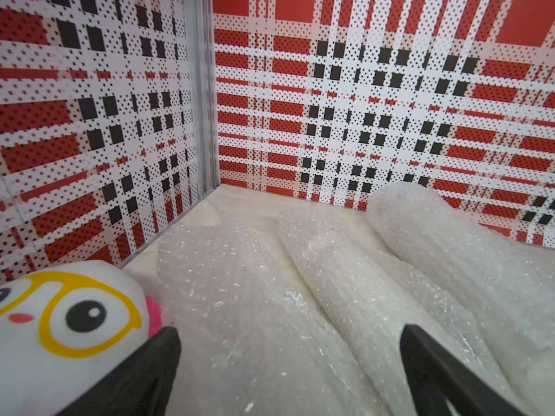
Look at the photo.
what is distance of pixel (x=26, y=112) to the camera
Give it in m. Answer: Around 0.231 m.
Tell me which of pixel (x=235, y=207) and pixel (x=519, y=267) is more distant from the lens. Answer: Pixel (x=235, y=207).
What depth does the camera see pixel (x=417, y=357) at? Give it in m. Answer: Around 0.081 m.
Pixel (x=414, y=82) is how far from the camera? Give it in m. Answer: Around 0.408 m.
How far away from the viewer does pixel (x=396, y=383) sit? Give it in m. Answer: Around 0.170 m.
